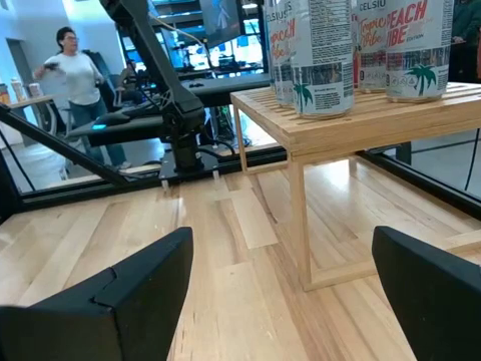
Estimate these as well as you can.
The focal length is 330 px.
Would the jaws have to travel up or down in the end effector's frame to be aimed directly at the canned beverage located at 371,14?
up
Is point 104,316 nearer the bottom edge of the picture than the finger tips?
yes
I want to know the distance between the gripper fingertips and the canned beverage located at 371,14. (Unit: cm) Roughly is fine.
~35 centimeters
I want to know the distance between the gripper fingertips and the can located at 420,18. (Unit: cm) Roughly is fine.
~28 centimeters
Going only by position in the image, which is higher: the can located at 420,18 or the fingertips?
the can located at 420,18
